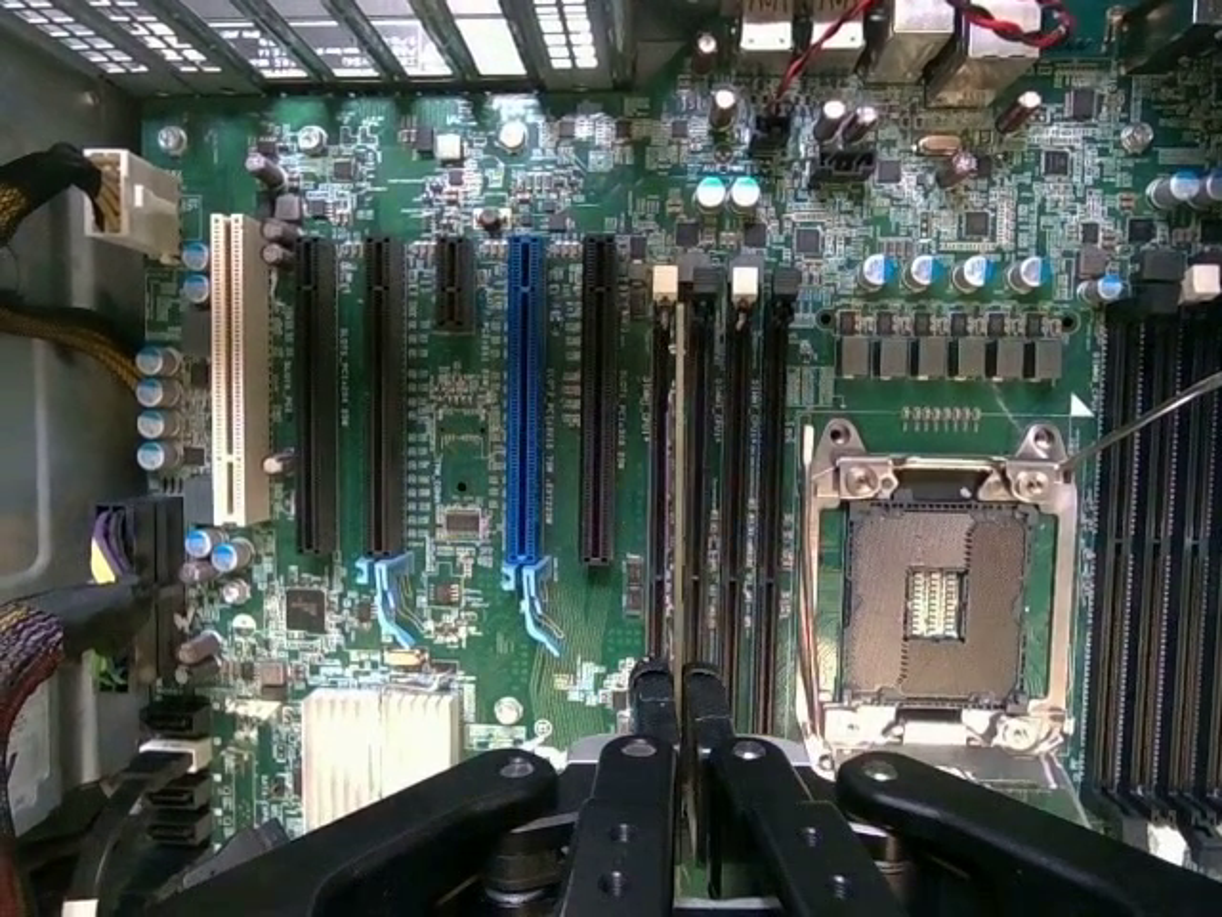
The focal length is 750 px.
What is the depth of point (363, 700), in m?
0.214
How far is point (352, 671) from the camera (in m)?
0.224
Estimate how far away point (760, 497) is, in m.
0.211
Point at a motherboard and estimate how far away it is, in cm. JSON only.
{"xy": [562, 390], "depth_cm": 21.6}
